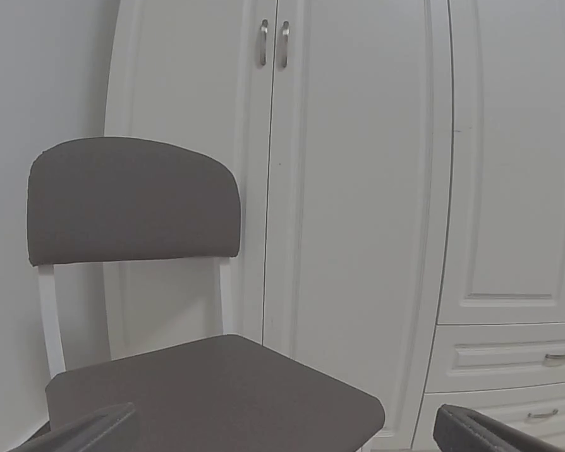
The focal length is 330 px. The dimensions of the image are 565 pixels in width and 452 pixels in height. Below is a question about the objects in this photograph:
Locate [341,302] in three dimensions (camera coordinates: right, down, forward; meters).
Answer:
(0.131, 0.168, 0.702)

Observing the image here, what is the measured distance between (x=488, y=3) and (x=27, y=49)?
3.710 ft

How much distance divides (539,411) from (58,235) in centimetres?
120.4

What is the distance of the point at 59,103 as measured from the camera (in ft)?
2.583

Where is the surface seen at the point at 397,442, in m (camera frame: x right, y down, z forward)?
(0.302, 0.560, 0.716)

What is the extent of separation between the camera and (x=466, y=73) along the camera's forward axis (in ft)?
2.129

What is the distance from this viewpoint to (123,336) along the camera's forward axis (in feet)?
2.405

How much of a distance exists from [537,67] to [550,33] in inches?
4.83

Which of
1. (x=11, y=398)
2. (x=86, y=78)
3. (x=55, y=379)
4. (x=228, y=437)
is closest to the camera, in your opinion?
(x=228, y=437)

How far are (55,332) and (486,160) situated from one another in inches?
35.52

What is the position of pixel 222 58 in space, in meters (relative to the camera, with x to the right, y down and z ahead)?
(-0.134, -0.374, 0.683)

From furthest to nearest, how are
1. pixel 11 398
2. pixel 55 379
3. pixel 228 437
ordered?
pixel 11 398
pixel 55 379
pixel 228 437

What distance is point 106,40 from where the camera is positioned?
95.2 cm

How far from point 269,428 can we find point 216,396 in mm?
100

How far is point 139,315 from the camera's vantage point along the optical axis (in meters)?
0.727

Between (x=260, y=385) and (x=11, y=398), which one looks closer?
(x=260, y=385)

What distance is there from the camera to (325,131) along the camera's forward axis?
680 mm

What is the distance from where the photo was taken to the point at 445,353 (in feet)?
2.272

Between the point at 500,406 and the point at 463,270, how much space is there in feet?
1.350

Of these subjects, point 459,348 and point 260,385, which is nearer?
point 260,385

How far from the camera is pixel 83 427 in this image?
2.69 inches

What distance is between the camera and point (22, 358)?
662mm

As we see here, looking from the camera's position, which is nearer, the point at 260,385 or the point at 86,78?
the point at 260,385
